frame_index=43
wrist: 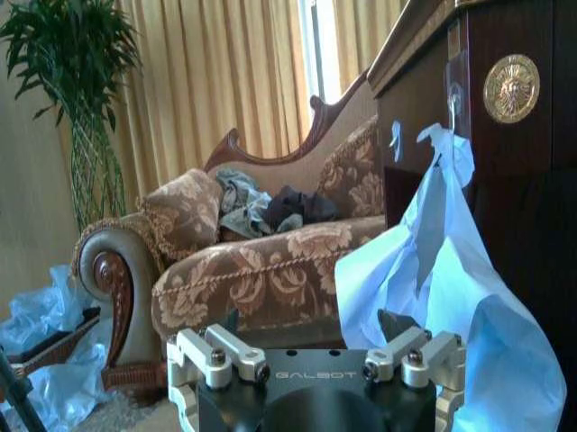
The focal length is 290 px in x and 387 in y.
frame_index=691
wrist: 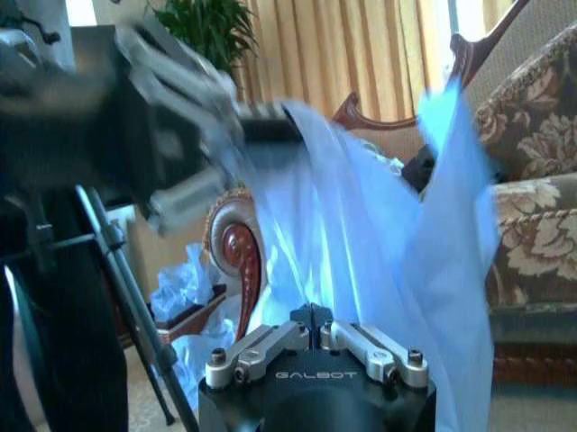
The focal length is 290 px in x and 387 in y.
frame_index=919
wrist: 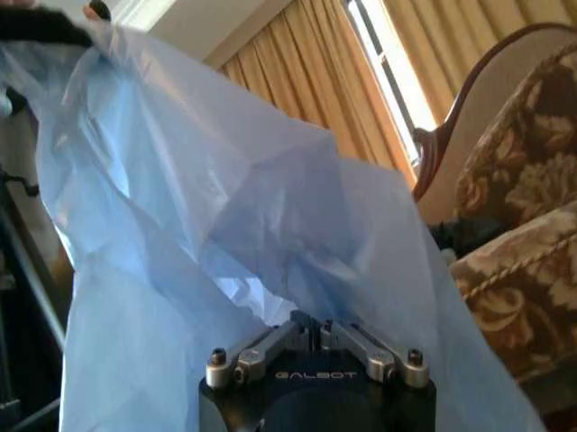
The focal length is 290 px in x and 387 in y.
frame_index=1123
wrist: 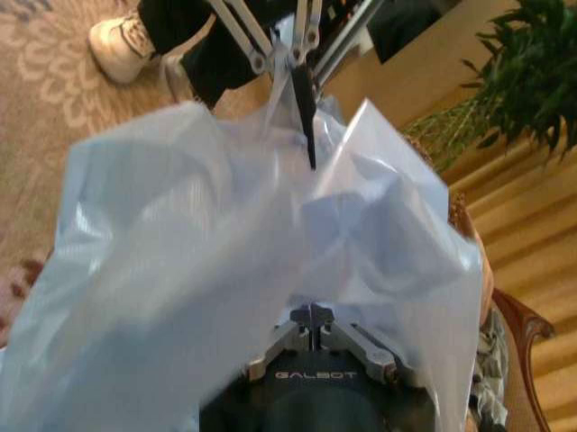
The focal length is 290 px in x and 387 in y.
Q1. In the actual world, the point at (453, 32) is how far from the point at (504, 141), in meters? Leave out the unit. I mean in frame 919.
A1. 1.2

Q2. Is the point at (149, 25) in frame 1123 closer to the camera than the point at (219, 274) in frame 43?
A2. yes

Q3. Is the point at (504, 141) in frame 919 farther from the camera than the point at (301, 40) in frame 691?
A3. no

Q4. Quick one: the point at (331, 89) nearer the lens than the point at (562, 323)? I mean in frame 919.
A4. no

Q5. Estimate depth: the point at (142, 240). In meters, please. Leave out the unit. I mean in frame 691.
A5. 2.5

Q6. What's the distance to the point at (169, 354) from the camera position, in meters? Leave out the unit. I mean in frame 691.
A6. 0.5

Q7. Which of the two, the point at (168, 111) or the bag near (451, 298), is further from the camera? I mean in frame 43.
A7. point at (168, 111)

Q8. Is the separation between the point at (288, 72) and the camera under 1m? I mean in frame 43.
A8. no

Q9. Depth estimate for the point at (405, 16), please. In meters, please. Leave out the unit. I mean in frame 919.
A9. 2.3

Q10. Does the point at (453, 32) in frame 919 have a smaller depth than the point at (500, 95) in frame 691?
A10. no

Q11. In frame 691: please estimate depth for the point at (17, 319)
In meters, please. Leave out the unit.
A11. 0.7

